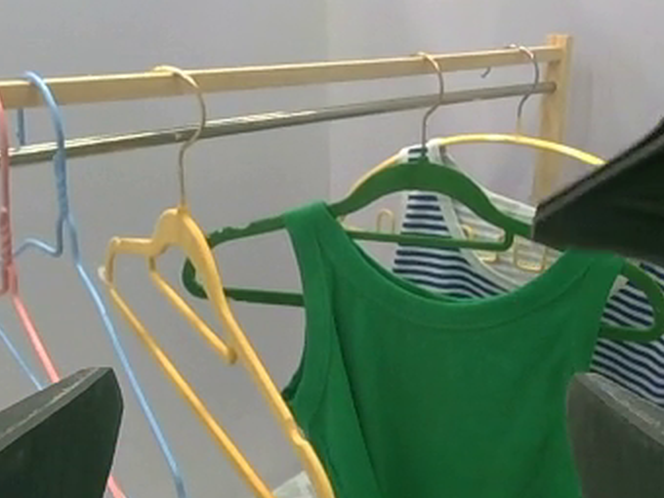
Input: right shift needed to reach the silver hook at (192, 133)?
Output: No
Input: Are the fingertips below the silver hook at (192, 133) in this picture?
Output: Yes
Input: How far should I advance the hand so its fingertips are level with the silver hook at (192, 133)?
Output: Approx. 11.2 in
